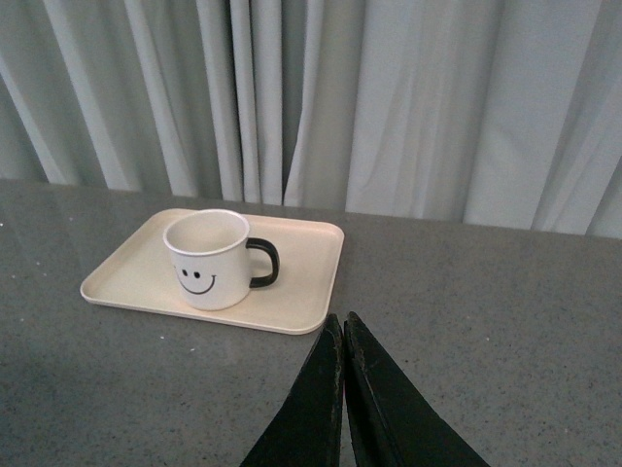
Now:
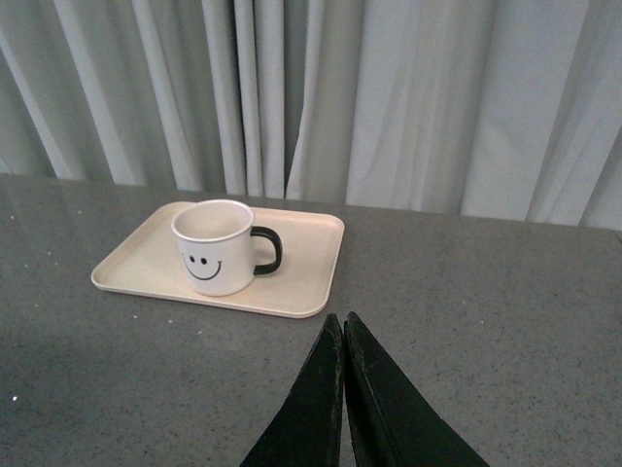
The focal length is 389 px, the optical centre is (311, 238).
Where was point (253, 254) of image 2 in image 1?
[248, 266]
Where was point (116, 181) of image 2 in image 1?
[109, 186]
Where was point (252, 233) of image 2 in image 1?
[247, 246]
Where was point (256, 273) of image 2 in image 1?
[252, 286]
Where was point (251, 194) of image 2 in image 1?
[248, 200]
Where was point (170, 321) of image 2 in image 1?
[162, 337]
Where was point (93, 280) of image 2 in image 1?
[83, 293]
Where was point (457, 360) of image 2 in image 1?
[462, 381]
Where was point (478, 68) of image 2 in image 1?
[483, 72]
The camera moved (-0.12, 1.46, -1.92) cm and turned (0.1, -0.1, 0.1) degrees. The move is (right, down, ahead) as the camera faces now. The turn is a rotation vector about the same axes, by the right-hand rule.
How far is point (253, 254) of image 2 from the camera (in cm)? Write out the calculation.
Same point in image 1: (248, 266)
Lens distortion: small
With the camera's turn undone = (248, 266) rotated by (-0.1, 0.1, -0.1) degrees = (249, 267)
Disparity in y = 267 − 254 = 13 px
Pixels from centre = 267 − 238 = 29 px
Depth = (focal length × move down − pixels from centre × move ahead) ÷ disparity = (389 × 1.46 − 29 × (-1.92)) ÷ 13 = (567.94 − (-55.68)) ÷ 13 = 623.62 ÷ 13 = 48.0 cm
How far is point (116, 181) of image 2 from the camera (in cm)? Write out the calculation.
Same point in image 1: (109, 186)
Lens distortion: small
With the camera's turn undone = (109, 186) rotated by (-0.1, 0.1, -0.1) degrees = (110, 187)
Disparity in x = 110 − 116 = -6 px, too small to triangulate
Depth ≈ 76.7 cm
